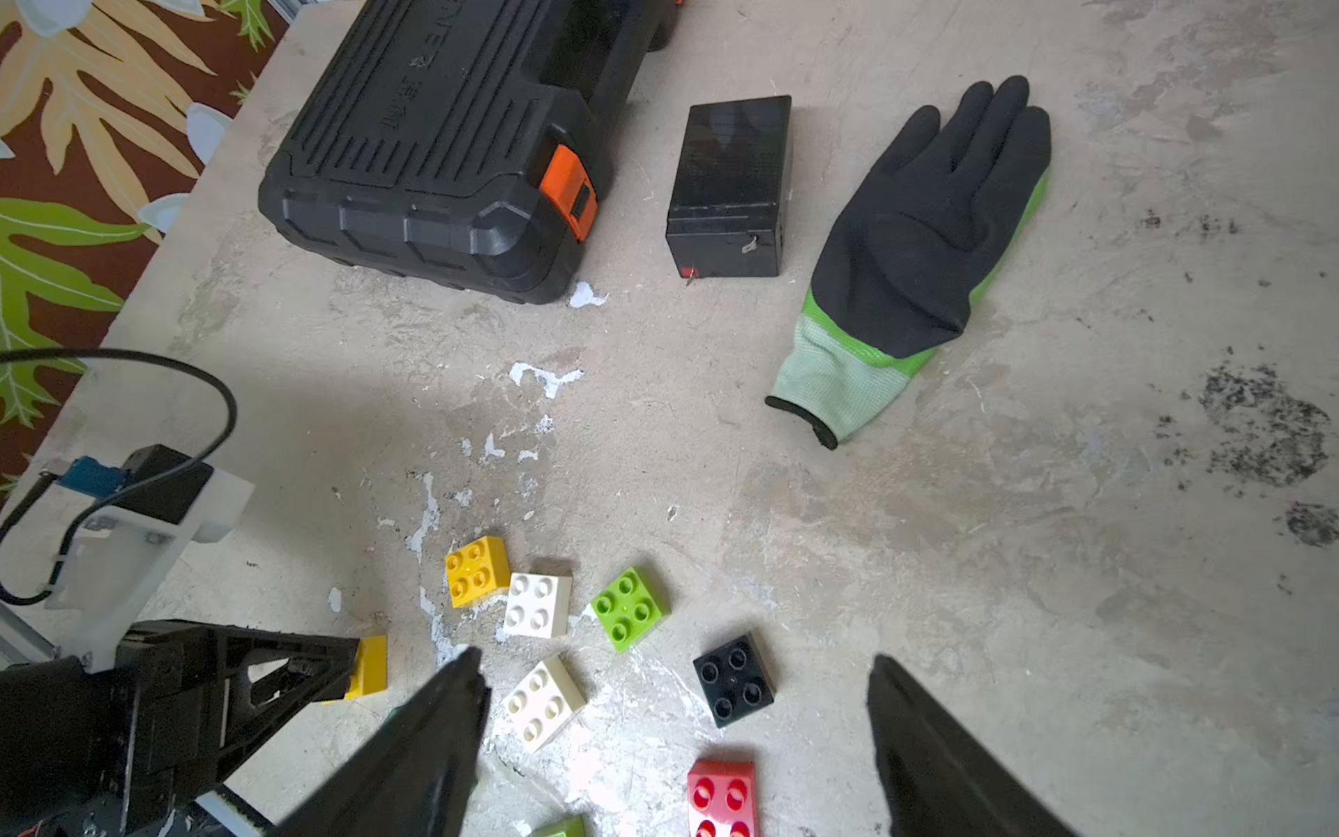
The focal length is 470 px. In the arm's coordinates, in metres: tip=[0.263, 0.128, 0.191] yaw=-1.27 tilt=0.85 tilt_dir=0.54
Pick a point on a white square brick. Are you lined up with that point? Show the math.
White square brick: pixel (537, 597)
Going straight down, the gripper lands at: (754, 636)
Error right in the image ~ -0.124 m
Error up in the image ~ 0.018 m
Image right, in the arm's axes = (cos(yaw), sin(yaw)) = (cos(-1.27), sin(-1.27)) = (0.296, -0.955)
Image up, in the arm's axes = (-sin(yaw), cos(yaw)) = (0.955, 0.296)
Move = error right * image right + error up * image up = -0.124 * (0.296, -0.955) + 0.018 * (0.955, 0.296) = (-0.020, 0.124) m
Target = tip + move = (0.263, 0.128) + (-0.020, 0.124) = (0.243, 0.252) m
Distance to move = sqrt((-0.020)**2 + 0.124**2) = 0.126 m
Lined up (within 0.02 m)? 0.126 >= 0.02, so no
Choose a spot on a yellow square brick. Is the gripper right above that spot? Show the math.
Yellow square brick: pixel (476, 568)
Going straight down, the gripper lands at: (754, 636)
Error right in the image ~ -0.170 m
Error up in the image ~ 0.034 m
Image right, in the arm's axes = (cos(yaw), sin(yaw)) = (cos(-1.27), sin(-1.27)) = (0.296, -0.955)
Image up, in the arm's axes = (-sin(yaw), cos(yaw)) = (0.955, 0.296)
Move = error right * image right + error up * image up = -0.170 * (0.296, -0.955) + 0.034 * (0.955, 0.296) = (-0.018, 0.172) m
Target = tip + move = (0.263, 0.128) + (-0.018, 0.172) = (0.245, 0.300) m
Distance to move = sqrt((-0.018)**2 + 0.172**2) = 0.173 m
Lined up (within 0.02 m)? 0.173 >= 0.02, so no
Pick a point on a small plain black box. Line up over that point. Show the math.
Small plain black box: pixel (732, 181)
Going straight down, the gripper lands at: (754, 636)
Error right in the image ~ 0.005 m, after correcting for the viewing angle (in raw pixels, the point is left of the landing spot)
Error up in the image ~ 0.246 m
Image right, in the arm's axes = (cos(yaw), sin(yaw)) = (cos(-1.27), sin(-1.27)) = (0.296, -0.955)
Image up, in the arm's axes = (-sin(yaw), cos(yaw)) = (0.955, 0.296)
Move = error right * image right + error up * image up = 0.005 * (0.296, -0.955) + 0.246 * (0.955, 0.296) = (0.236, 0.068) m
Target = tip + move = (0.263, 0.128) + (0.236, 0.068) = (0.499, 0.196) m
Distance to move = sqrt(0.236**2 + 0.068**2) = 0.246 m
Already lined up (within 0.02 m)? 0.246 >= 0.02, so no
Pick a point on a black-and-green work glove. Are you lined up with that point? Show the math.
Black-and-green work glove: pixel (932, 219)
Going straight down, the gripper lands at: (754, 636)
Error right in the image ~ 0.119 m
Error up in the image ~ 0.218 m
Image right, in the arm's axes = (cos(yaw), sin(yaw)) = (cos(-1.27), sin(-1.27)) = (0.296, -0.955)
Image up, in the arm's axes = (-sin(yaw), cos(yaw)) = (0.955, 0.296)
Move = error right * image right + error up * image up = 0.119 * (0.296, -0.955) + 0.218 * (0.955, 0.296) = (0.243, -0.049) m
Target = tip + move = (0.263, 0.128) + (0.243, -0.049) = (0.506, 0.079) m
Distance to move = sqrt(0.243**2 + (-0.049)**2) = 0.248 m
Lined up (within 0.02 m)? 0.248 >= 0.02, so no
